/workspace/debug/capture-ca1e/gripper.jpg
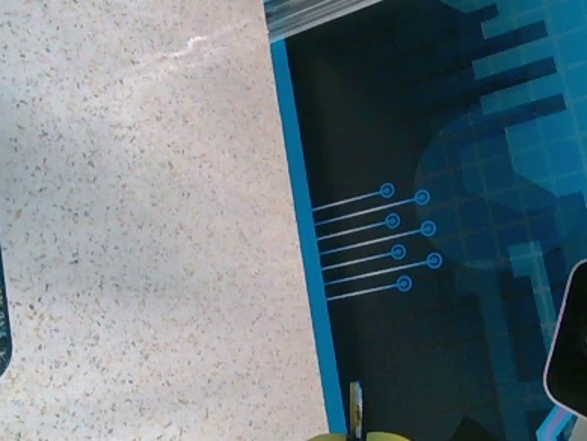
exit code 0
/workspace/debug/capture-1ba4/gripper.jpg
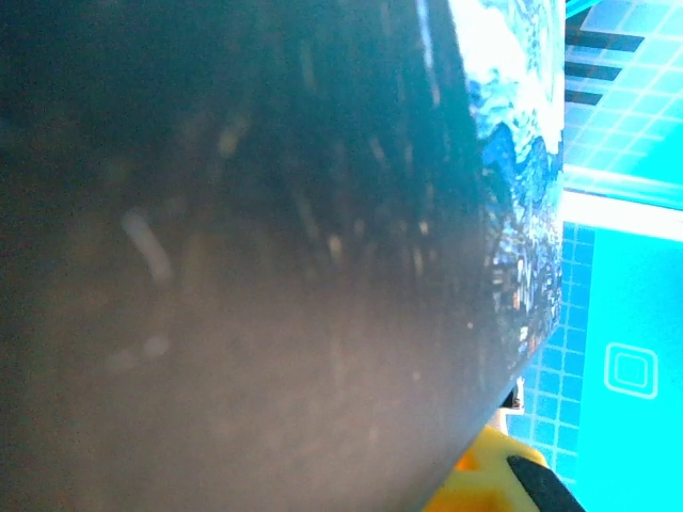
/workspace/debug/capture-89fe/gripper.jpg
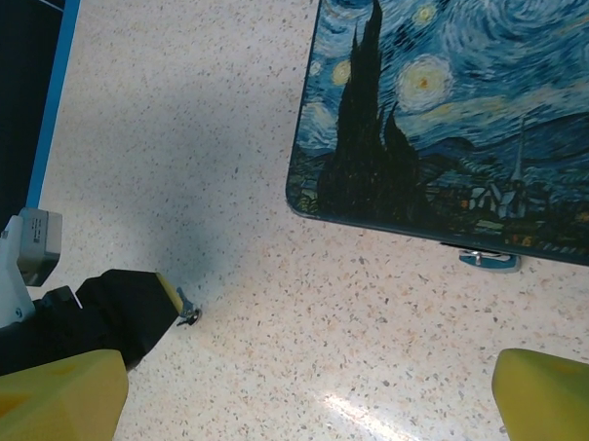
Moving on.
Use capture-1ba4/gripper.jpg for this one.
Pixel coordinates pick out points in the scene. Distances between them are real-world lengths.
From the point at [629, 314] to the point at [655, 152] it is 26 centimeters.
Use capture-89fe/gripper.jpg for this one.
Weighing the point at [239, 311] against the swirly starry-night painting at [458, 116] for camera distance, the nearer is the swirly starry-night painting at [458, 116].
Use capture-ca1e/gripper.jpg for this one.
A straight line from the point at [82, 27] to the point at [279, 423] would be 35 centimeters long.
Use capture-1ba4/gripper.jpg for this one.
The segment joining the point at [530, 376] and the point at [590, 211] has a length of 30 centimeters.
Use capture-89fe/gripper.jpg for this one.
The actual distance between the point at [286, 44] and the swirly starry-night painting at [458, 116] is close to 20 centimeters.
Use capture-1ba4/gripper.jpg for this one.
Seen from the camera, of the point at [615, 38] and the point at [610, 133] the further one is the point at [610, 133].
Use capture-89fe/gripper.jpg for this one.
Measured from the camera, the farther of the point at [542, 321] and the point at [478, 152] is the point at [542, 321].
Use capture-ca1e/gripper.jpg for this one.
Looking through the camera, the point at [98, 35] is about 44 centimeters away.
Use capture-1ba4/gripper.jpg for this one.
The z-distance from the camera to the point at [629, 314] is 67 centimeters.
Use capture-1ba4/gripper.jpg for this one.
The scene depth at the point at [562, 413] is 63 centimeters.
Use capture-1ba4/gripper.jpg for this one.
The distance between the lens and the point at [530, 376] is 65 centimeters.
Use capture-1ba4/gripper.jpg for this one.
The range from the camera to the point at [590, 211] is 71 centimeters.
